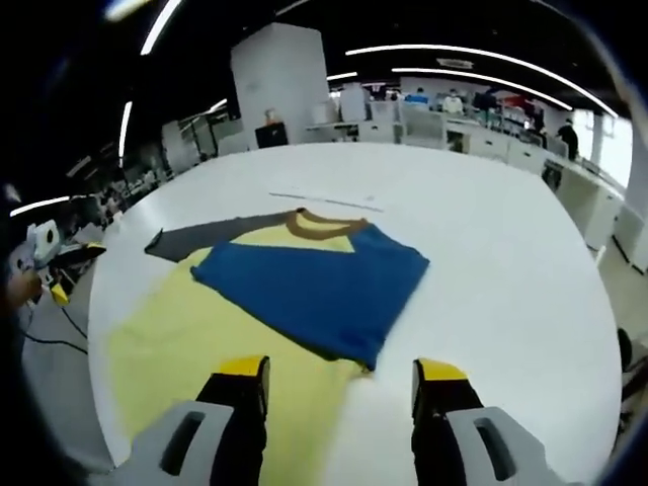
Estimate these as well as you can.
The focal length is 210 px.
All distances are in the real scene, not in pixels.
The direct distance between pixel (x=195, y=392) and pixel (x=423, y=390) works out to 20.4 cm.
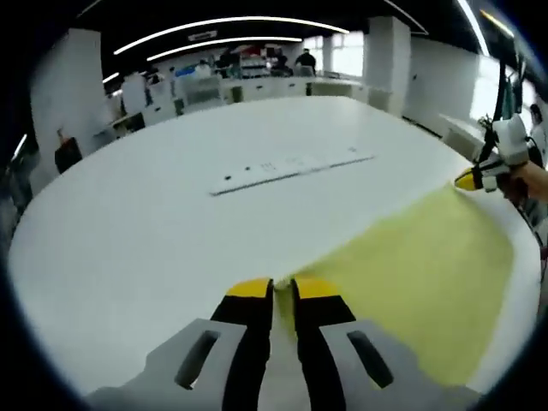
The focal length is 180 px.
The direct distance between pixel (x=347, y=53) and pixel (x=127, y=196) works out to 575.3 cm.
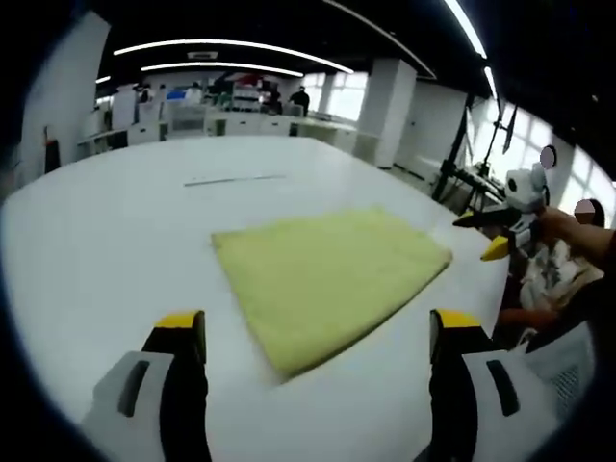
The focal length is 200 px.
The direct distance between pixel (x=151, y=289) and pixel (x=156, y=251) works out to 6.7 cm.
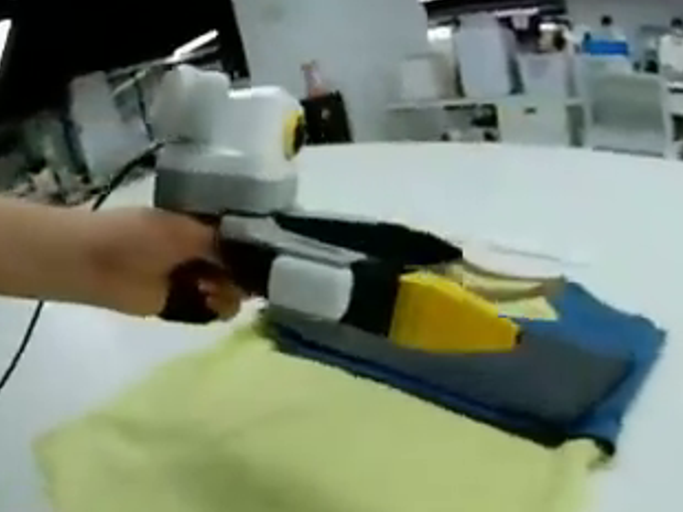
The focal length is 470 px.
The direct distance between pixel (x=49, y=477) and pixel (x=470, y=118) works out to 320.5 cm.
